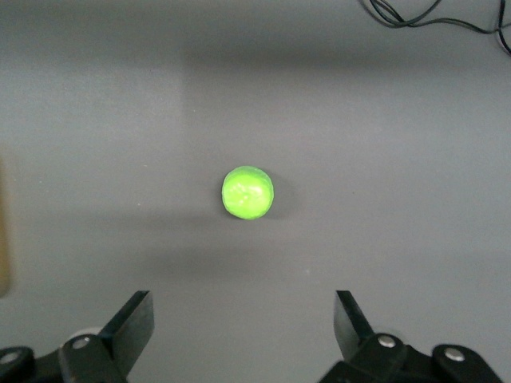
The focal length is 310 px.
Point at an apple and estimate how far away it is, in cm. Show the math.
Location: (248, 193)
Edge pixels: (221, 193), (274, 193)
Apparent size = 274 - 221 = 53 px
True size ≈ 7.1 cm
Depth = focal length × true size / apparent size = 310 × 7.1 / 53 = 41.5 cm
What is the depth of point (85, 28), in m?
0.45
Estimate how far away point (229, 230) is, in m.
0.48
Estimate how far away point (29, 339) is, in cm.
52.4
